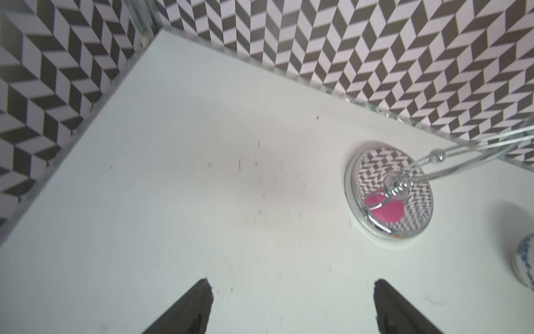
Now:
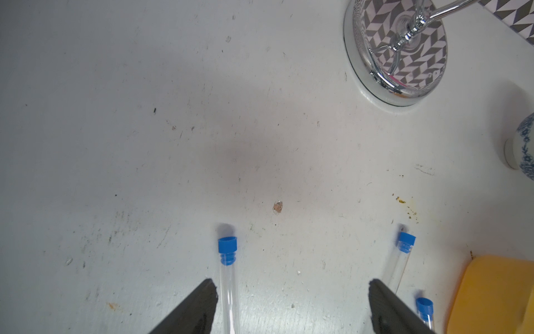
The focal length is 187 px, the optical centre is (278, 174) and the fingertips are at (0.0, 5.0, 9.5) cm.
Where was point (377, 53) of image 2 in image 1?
[372, 203]
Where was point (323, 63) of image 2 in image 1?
[329, 214]
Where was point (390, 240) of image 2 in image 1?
out of view
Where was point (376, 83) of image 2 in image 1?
[375, 228]
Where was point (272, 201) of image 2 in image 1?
out of view
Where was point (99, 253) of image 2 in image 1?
out of view
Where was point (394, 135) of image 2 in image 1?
[399, 270]
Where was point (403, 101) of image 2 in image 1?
[401, 239]
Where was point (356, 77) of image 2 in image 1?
[357, 221]
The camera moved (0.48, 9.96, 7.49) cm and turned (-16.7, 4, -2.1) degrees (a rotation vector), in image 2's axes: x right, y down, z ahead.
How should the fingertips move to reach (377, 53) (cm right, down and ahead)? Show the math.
Match in image 1: (372, 203)
Lens distortion: small, but non-square pixels can throw off triangulation
Depth ≈ 23.0 cm
Right of the camera ≈ 12.1 cm
Down from the camera ≈ -14.1 cm
Offset = (right, down, depth) - fingertips = (12.1, -14.1, 23.0) - (0.0, 5.0, 9.5) = (12.1, -19.1, 13.5) cm
Between the fingers? no
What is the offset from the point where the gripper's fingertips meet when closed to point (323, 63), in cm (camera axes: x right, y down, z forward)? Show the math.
Match in image 1: (329, 214)
Lens distortion: small, but non-square pixels can throw off triangulation
Depth ≈ 22.4 cm
Right of the camera ≈ 5.4 cm
Down from the camera ≈ -12.6 cm
Offset = (right, down, depth) - fingertips = (5.4, -12.6, 22.4) - (0.0, 5.0, 9.5) = (5.4, -17.6, 12.9) cm
Between the fingers? no
